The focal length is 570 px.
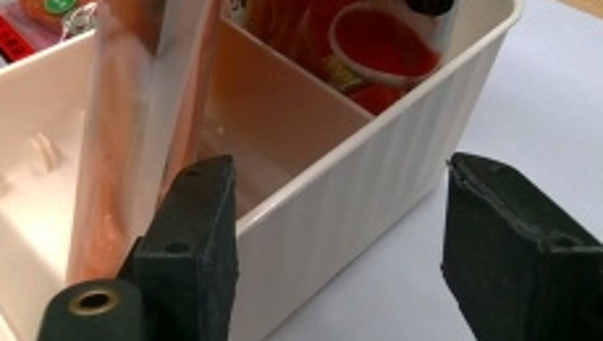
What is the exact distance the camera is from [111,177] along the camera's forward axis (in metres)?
0.104

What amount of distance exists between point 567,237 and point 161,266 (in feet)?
0.168

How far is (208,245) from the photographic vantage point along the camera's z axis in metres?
0.074

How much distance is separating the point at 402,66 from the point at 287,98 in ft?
0.181

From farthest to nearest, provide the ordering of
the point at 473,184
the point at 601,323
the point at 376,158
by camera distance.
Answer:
the point at 376,158, the point at 473,184, the point at 601,323

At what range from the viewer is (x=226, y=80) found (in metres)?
0.251

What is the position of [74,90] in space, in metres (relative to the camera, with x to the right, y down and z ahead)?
(-0.097, -0.034, 0.242)

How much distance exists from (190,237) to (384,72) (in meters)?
0.128

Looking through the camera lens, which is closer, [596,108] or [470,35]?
[470,35]

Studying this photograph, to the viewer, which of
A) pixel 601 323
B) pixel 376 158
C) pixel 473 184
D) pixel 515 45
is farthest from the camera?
pixel 515 45

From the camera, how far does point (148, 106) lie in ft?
0.317

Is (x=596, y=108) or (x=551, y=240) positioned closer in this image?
(x=551, y=240)

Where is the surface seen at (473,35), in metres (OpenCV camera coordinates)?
(0.066, -0.052, 0.219)

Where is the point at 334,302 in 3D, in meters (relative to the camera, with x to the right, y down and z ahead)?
(0.012, 0.050, 0.217)

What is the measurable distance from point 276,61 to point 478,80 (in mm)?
74

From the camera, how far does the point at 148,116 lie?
9.8 cm

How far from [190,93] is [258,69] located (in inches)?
5.67

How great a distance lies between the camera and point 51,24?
303 mm

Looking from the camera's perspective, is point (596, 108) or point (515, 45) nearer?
point (596, 108)

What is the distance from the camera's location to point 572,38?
0.344 m

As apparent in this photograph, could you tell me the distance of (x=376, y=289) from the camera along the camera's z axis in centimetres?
22.1

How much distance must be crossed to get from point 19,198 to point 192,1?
7.68 inches

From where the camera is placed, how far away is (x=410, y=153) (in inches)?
7.46
